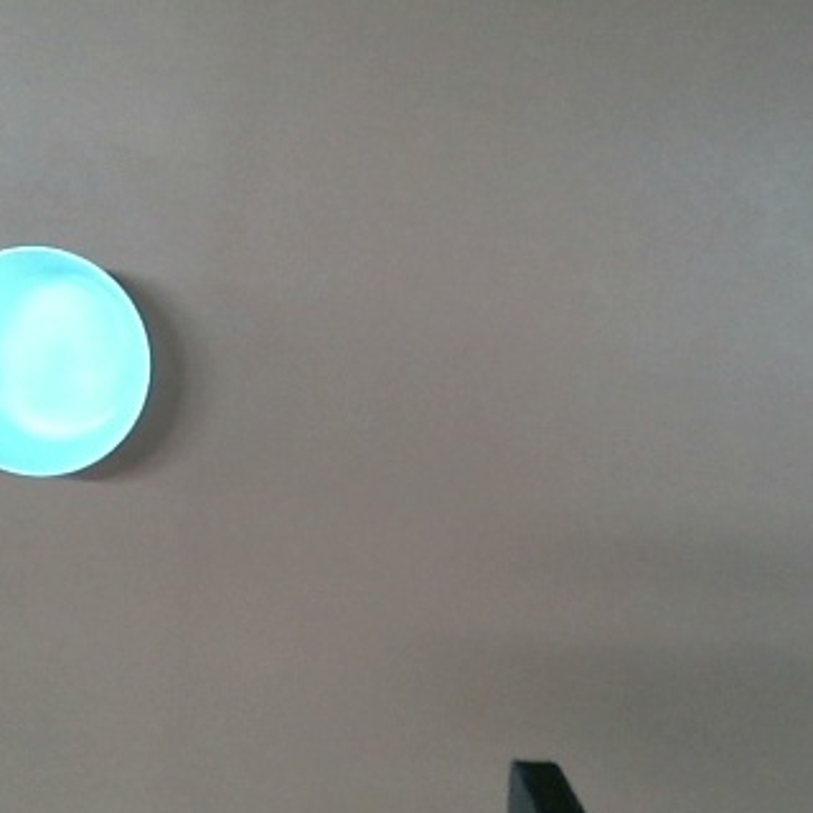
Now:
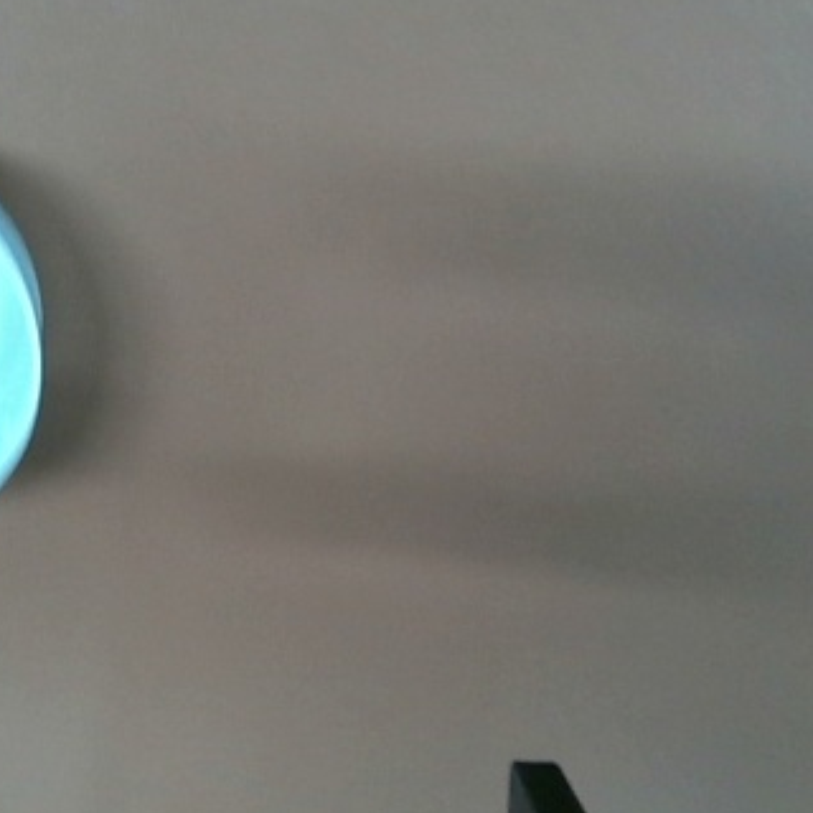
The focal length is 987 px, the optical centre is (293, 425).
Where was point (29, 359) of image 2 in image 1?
[142, 378]
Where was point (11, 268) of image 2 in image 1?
[135, 328]
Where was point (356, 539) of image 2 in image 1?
[327, 508]
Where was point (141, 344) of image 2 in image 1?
[201, 383]
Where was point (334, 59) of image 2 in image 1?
[309, 226]
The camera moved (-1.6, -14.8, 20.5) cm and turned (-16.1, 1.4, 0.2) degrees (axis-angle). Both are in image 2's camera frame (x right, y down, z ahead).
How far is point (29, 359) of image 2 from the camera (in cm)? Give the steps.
In image 1: (142, 378)
Lens distortion: small
Corrected for the turn = (142, 378) rotated by (16.1, -1.4, -0.2) degrees = (107, 88)
Shift in y = 88 - 359 = -271 px
Pixels from centre = 88 - 425 = -337 px
Depth = (focal length · move down - pixels from centre · move ahead) / shift = (987 · (-14.8) - (-337) · 20.5) / (-271) = (-14607.6 - (-6908.5)) / (-271) = -7699.1 / (-271) = 28.4 cm
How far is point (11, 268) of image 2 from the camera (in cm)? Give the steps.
In image 1: (135, 328)
Lens distortion: small
Corrected for the turn = (135, 328) rotated by (16.1, -1.4, -0.2) degrees = (97, 31)
Shift in y = 31 - 268 = -237 px
Pixels from centre = 31 - 425 = -394 px
Depth = (focal length · move down - pixels from centre · move ahead) / shift = (987 · (-14.8) - (-394) · 20.5) / (-237) = (-14607.6 - (-8077)) / (-237) = -6530.6 / (-237) = 27.6 cm
